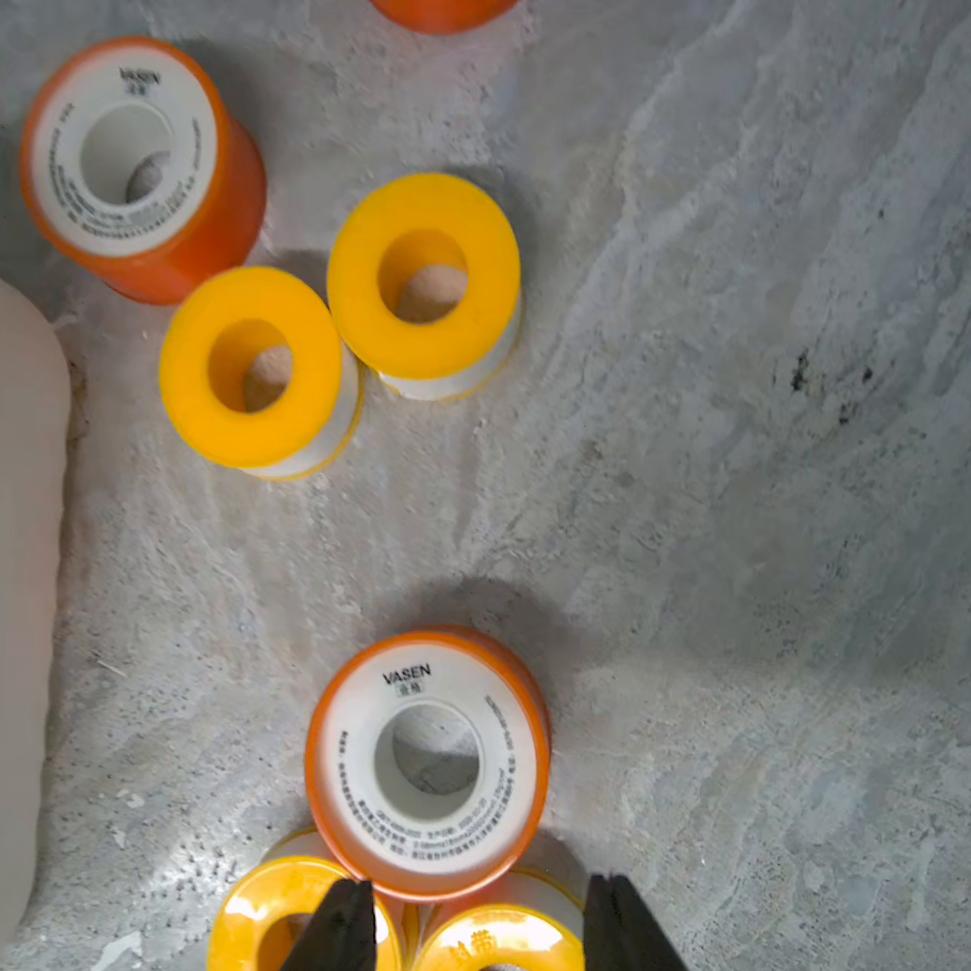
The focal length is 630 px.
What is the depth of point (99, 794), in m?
0.209
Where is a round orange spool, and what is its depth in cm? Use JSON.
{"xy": [139, 160], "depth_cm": 21.7}
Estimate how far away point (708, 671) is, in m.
0.191
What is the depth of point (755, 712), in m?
0.189
